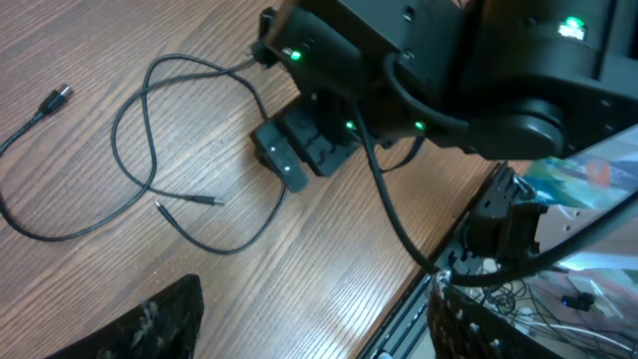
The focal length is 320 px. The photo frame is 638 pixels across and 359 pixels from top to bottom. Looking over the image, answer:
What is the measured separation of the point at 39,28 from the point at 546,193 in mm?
1385

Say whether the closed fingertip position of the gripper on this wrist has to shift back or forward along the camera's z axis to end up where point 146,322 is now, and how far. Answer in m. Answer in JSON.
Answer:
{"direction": "back", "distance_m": 0.029}

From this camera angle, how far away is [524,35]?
0.428ft

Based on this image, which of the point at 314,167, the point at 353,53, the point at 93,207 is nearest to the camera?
the point at 353,53

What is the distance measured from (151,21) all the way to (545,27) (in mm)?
449

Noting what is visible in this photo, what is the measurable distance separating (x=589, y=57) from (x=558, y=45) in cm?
1.2

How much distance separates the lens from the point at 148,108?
40.7 centimetres

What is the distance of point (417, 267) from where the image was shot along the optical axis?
1.667ft

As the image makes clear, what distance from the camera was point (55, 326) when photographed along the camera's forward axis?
35.5 cm

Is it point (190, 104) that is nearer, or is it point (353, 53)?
point (353, 53)

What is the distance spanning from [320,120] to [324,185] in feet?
0.70

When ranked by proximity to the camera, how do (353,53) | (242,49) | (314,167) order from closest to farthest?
1. (353,53)
2. (314,167)
3. (242,49)

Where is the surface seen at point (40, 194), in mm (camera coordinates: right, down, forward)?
(-317, 17, 363)

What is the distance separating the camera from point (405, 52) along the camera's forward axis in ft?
0.51

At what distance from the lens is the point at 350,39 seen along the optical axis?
0.16m

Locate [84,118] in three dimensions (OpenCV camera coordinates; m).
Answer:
(-0.282, -0.074, 0.383)

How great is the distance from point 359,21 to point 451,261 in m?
0.45

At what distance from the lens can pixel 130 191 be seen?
391 mm

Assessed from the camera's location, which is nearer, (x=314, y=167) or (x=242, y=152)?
(x=314, y=167)

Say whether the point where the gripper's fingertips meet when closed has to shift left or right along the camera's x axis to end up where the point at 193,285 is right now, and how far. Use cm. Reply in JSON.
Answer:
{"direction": "left", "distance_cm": 3.5}

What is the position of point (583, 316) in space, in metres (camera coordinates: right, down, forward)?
(1.155, 0.599, 1.405)

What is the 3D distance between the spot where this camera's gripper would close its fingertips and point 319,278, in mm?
377

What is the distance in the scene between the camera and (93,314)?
0.37m

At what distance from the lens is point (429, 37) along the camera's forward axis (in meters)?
0.16

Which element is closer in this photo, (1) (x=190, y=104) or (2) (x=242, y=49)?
(1) (x=190, y=104)

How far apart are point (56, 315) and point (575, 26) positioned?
0.50 metres

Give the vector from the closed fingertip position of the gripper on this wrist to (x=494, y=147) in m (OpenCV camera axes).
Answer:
(0.085, -0.049, 0.059)
